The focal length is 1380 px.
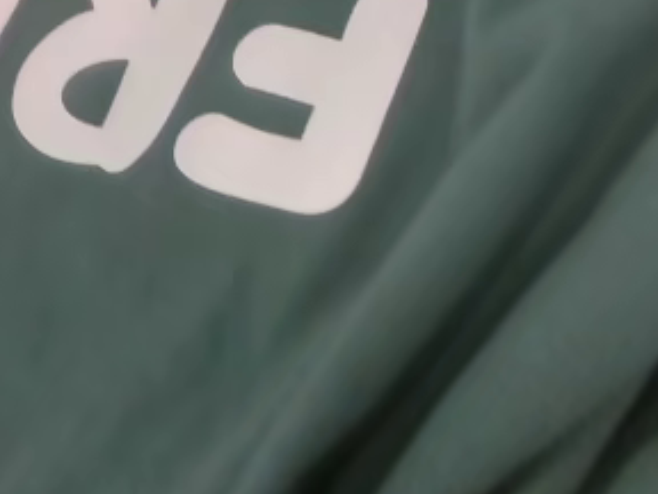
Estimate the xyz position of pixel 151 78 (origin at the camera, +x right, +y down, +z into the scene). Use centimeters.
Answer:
(-3.3, -3.1, 25.4)

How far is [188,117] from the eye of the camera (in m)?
0.25

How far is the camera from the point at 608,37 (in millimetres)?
234

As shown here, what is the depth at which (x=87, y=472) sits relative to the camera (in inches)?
9.19

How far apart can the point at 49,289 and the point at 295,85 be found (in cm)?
5.7

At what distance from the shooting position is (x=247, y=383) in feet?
0.76

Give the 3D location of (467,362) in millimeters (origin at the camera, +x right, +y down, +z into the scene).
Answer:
(22, 19, 223)

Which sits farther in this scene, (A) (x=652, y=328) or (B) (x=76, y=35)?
(B) (x=76, y=35)

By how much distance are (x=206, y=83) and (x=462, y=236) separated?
2.24 inches

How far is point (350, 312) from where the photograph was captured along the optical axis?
23.1 cm

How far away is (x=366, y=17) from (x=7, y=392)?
0.09 meters

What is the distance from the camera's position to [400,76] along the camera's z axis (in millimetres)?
243

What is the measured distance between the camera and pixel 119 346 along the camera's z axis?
239 mm

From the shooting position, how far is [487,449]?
0.22 metres

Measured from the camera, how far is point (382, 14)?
0.25 meters

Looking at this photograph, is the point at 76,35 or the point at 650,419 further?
the point at 76,35

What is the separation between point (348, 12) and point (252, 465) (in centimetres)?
8.2

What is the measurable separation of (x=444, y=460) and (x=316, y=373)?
1.01 inches

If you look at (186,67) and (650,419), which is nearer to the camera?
(650,419)

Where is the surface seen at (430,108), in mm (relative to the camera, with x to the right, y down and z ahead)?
(17, -24, 240)

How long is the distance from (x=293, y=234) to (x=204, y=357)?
1.03 inches
